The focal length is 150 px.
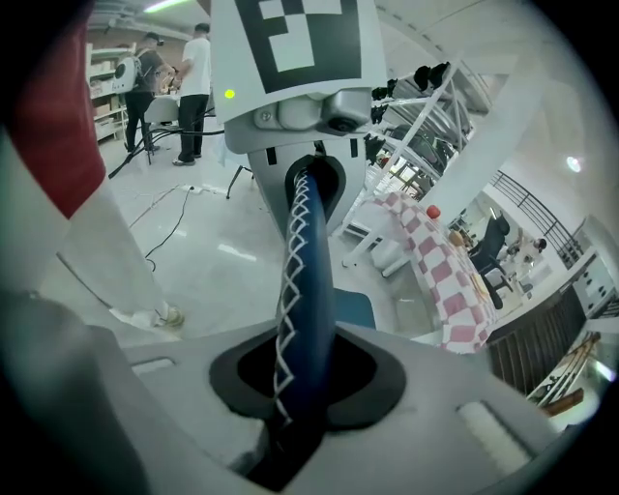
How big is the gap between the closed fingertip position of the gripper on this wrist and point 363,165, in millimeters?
139

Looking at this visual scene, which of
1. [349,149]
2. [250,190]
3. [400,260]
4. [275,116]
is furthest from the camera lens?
[250,190]

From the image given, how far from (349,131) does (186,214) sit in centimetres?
136.8

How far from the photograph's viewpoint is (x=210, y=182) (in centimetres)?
129.0

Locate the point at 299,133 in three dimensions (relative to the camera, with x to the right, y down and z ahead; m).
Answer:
(-0.007, -0.079, 0.086)

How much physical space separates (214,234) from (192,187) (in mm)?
677

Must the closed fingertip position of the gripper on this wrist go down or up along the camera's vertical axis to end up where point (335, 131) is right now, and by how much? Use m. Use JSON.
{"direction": "up", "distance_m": 0.135}

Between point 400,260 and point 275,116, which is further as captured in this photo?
point 400,260

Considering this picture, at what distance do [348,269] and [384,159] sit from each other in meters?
5.297

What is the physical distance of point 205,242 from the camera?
90.9 centimetres

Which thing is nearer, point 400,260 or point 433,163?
point 433,163

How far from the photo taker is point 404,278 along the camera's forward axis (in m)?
1.256

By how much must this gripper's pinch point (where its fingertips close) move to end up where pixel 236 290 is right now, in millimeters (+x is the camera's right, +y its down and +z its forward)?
(-434, 207, 707)

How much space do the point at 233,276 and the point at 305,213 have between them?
920 millimetres

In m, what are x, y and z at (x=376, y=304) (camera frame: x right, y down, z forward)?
(0.593, 0.499, 1.176)

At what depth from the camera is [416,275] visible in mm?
1144

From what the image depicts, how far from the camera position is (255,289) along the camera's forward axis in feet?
2.846

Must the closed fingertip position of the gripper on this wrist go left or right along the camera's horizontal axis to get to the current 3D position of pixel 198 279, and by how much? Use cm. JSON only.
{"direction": "left", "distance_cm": 66.0}

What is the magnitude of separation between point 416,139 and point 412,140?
0.139 ft

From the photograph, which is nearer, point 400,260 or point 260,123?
point 260,123

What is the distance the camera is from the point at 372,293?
1237 millimetres

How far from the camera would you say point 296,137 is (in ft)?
0.287

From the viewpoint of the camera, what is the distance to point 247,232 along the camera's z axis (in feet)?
3.629

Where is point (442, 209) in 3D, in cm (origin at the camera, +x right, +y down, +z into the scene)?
(110.1, -31.7, 94.3)

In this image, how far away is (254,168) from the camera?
97mm

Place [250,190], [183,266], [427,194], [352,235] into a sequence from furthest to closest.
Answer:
[352,235] > [250,190] > [427,194] > [183,266]

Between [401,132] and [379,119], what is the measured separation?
0.482 m
